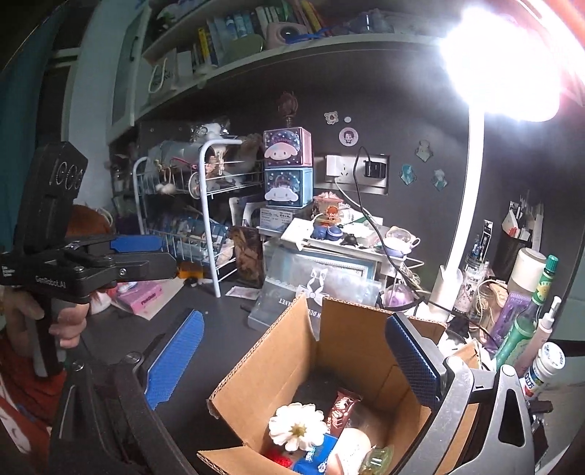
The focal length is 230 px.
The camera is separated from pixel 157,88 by 41.3 cm.
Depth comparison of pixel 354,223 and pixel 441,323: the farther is pixel 354,223.
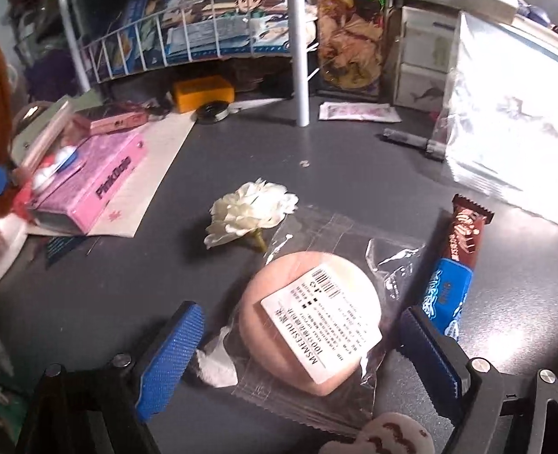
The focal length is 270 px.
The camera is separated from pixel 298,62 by 20.4 cm.
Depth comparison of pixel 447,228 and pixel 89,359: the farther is pixel 447,228.
